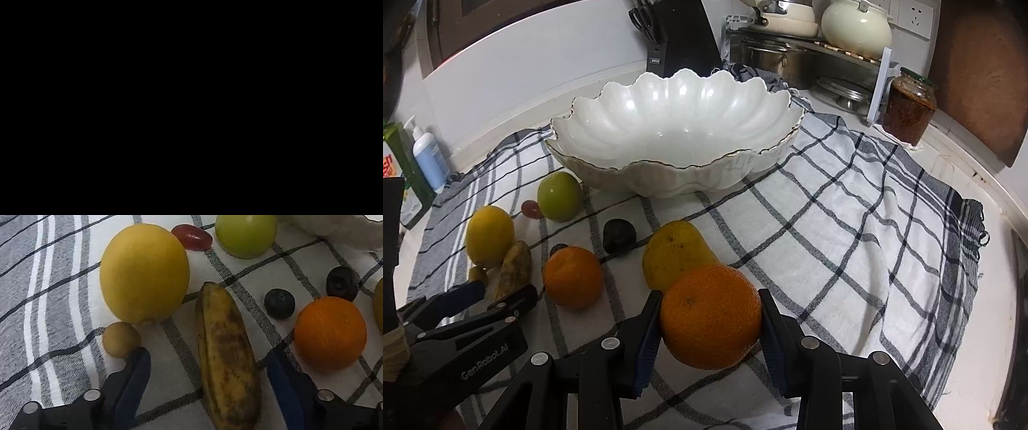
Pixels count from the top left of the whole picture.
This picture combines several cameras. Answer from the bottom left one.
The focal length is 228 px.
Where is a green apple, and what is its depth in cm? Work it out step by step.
Position in the image: (245, 226)
Opposite edges: (214, 226), (277, 226)
Span in the image = 277 - 214 = 63 px
True span: about 4.6 cm
Depth = focal length * true span / span in the image = 228 * 4.6 / 63 = 16.6 cm
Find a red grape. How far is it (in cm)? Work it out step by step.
Position in the image: (192, 236)
Opposite edges: (188, 250), (194, 225)
Span in the image = sqrt((194 - 188)^2 + (250 - 225)^2) = 26 px
True span: about 2.1 cm
Depth = focal length * true span / span in the image = 228 * 2.1 / 26 = 18.4 cm
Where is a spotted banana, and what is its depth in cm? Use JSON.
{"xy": [228, 363], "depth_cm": 10.5}
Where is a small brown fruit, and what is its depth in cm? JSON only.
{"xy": [121, 339], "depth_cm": 11.9}
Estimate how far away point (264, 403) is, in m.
0.116
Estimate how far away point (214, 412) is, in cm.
9.6
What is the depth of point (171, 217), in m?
0.206
